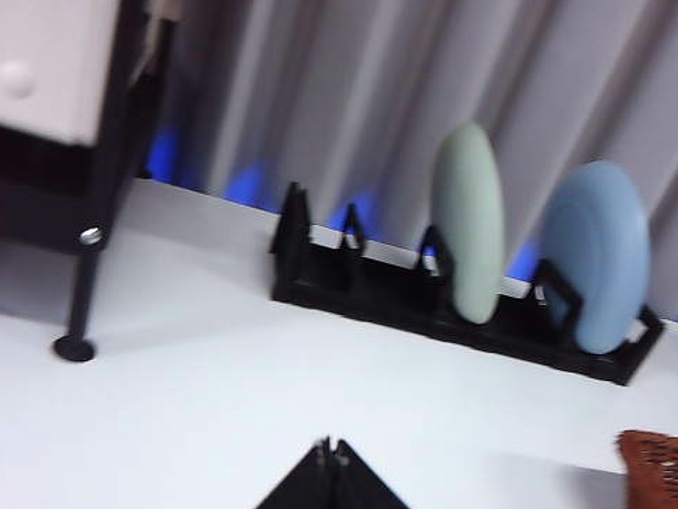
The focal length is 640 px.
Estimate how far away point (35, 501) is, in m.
0.334
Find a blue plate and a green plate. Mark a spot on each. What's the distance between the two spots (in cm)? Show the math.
Blue plate: at (595, 253), depth ≈ 61.3 cm
Green plate: at (469, 221), depth ≈ 56.1 cm
Offset across the image ≈ 13.4 cm
Depth offset = 61.3 − 56.1 = 5.2 cm
Distance = √(offset across the image² + depth offset²) = √(13.4² + 5.2²) = 14.4 cm
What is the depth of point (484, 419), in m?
0.545
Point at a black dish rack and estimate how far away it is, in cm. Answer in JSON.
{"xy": [391, 293], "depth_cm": 65.1}
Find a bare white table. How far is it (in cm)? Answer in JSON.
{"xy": [154, 432], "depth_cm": 40.4}
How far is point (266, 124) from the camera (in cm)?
74.9
